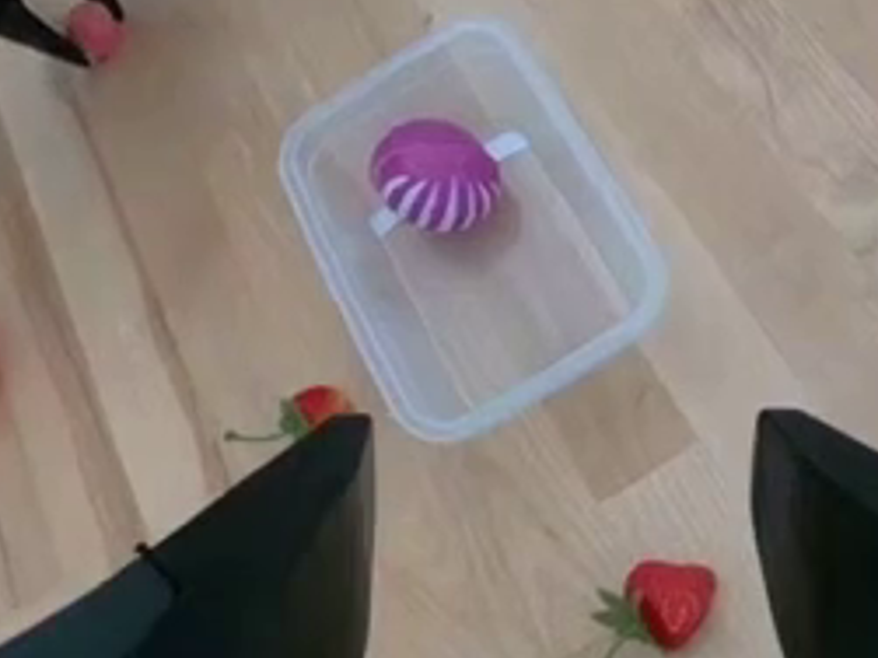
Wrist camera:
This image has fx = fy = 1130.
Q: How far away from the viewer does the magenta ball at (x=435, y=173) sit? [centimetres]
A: 48.6cm.
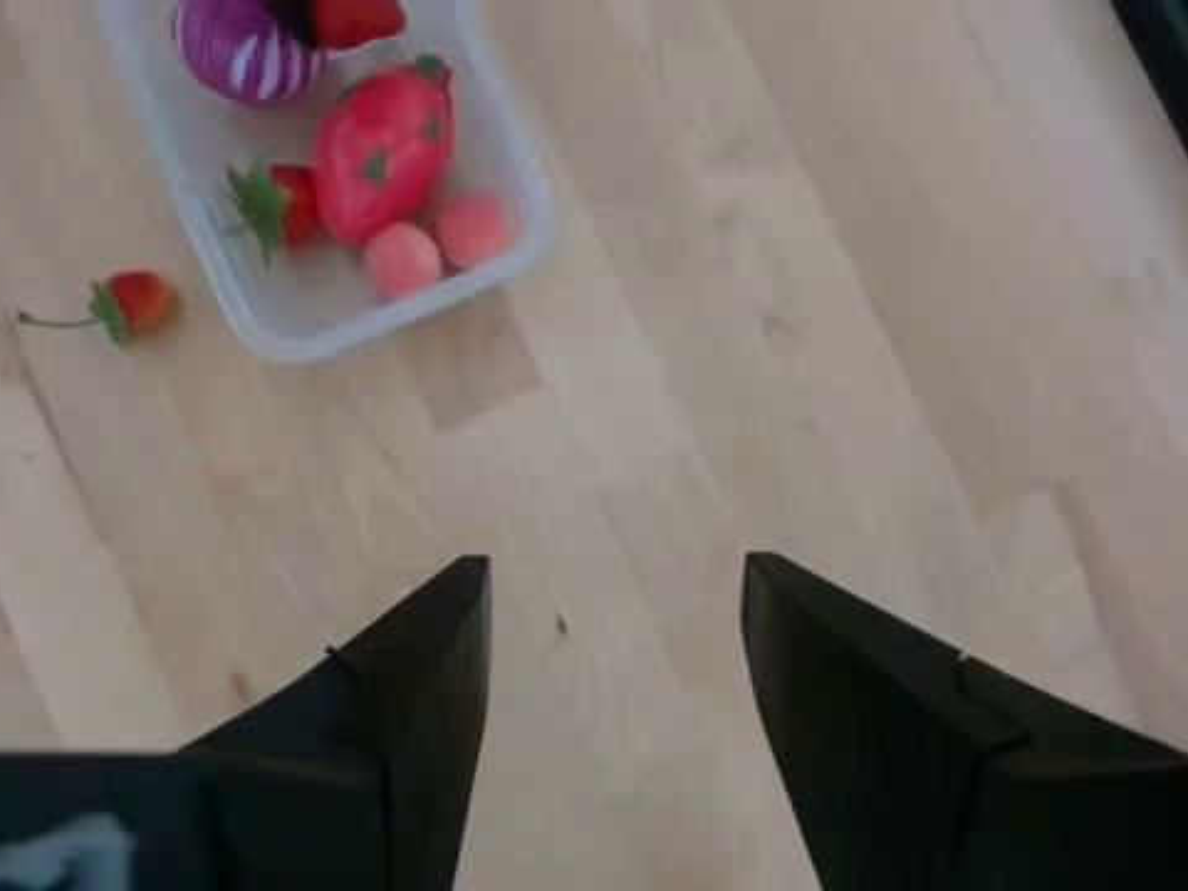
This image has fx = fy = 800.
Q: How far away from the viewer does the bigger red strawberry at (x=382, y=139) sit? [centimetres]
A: 28.6cm.
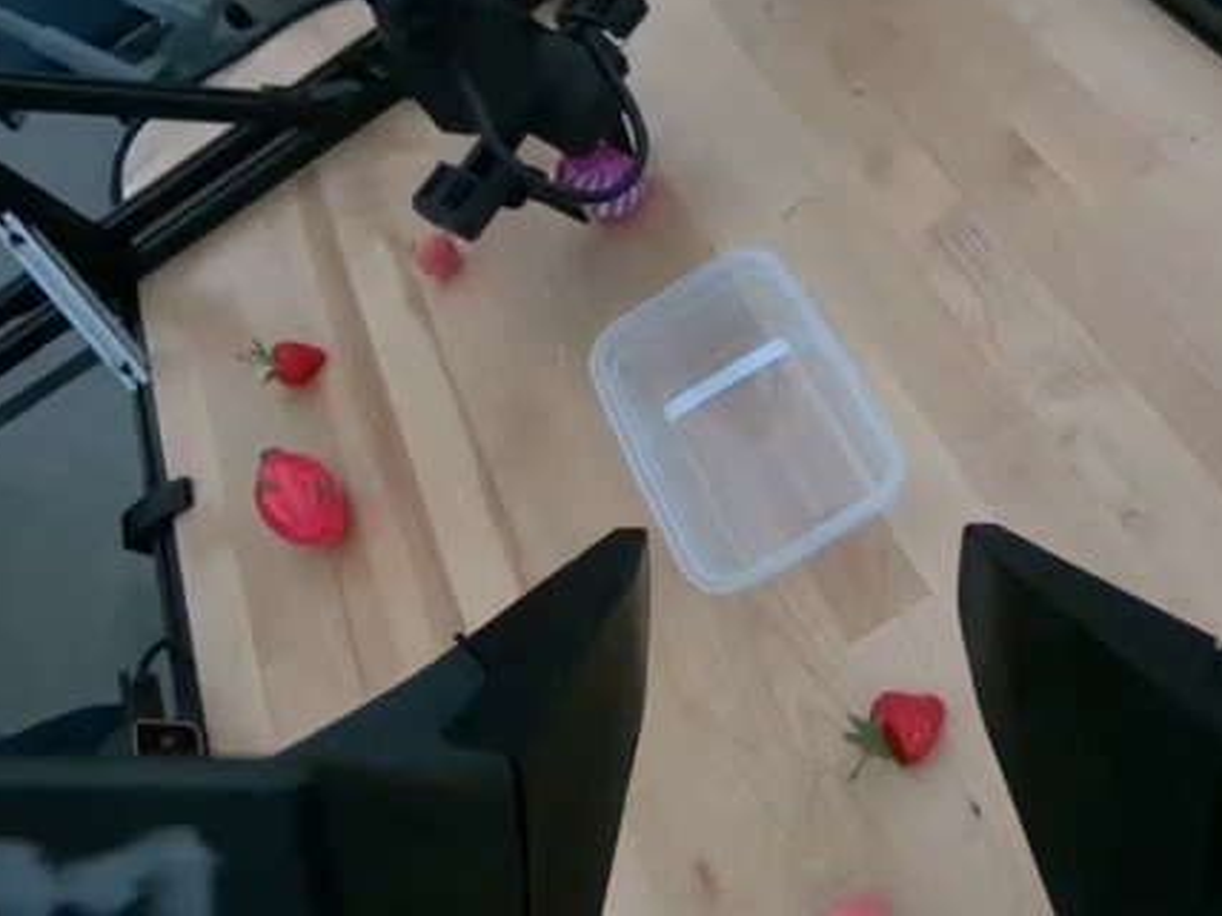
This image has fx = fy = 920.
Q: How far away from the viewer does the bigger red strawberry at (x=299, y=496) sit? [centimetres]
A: 56.6cm.
